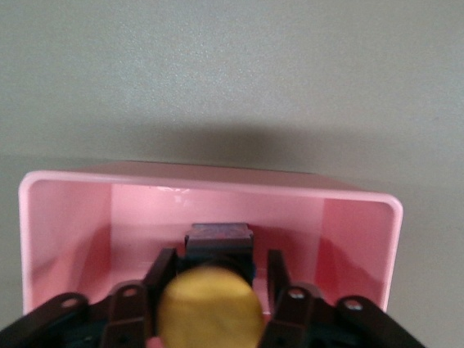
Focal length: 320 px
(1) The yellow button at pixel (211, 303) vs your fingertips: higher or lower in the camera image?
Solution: lower
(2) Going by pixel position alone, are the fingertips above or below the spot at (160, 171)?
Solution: below
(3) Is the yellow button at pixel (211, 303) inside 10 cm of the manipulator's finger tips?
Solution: yes
